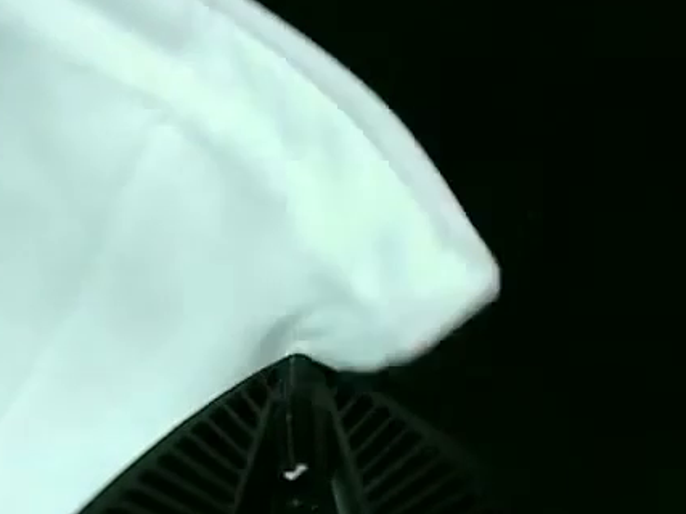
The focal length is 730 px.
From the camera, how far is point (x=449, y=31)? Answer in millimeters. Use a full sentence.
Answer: In this image, the depth of point (x=449, y=31) is roughly 132 millimetres.
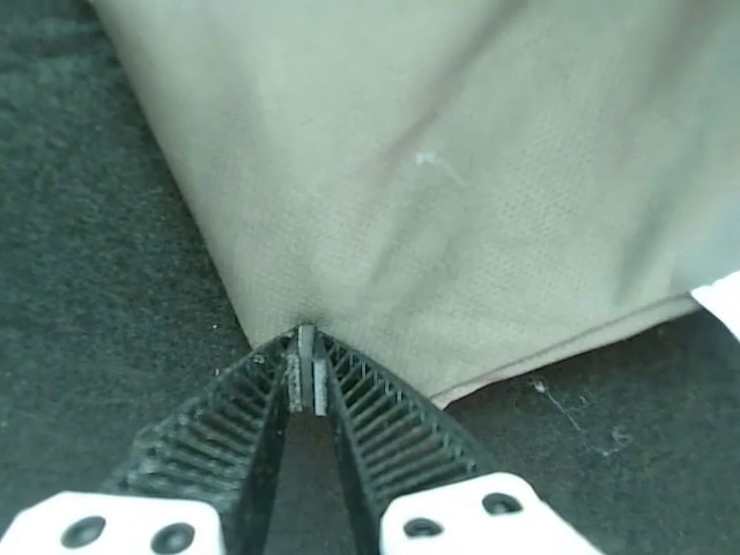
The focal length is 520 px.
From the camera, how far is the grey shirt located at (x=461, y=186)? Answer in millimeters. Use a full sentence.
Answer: In this image, the depth of the grey shirt located at (x=461, y=186) is roughly 140 millimetres.
